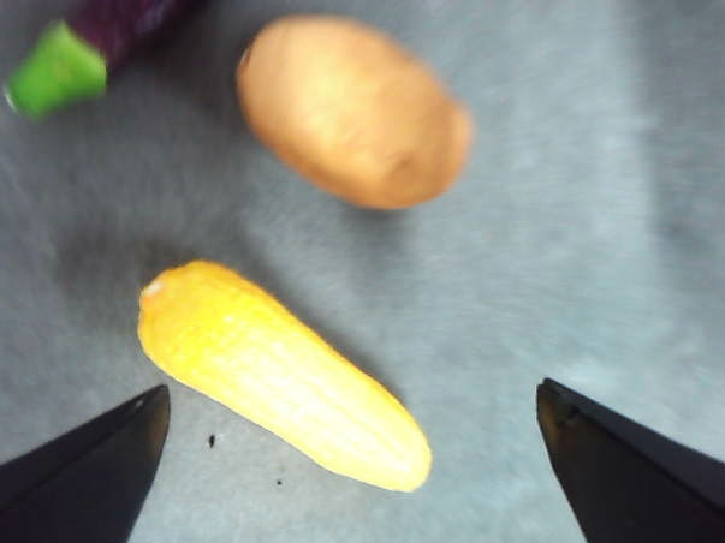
Reaching the potato at <354, 109> means the fingers travel 0.0 centimetres left, 6.4 centimetres up and 8.0 centimetres forward.
Seen from the camera, the corn at <280, 374> lies at a depth of 18.6 centimetres.
For the fingertips to be even with the eggplant at <81, 48>, the arm must advance 7.9 centimetres.
Looking through the wrist camera, the vertical separation between the gripper's forward line and the eggplant at <81, 48> is 8.3 centimetres up.
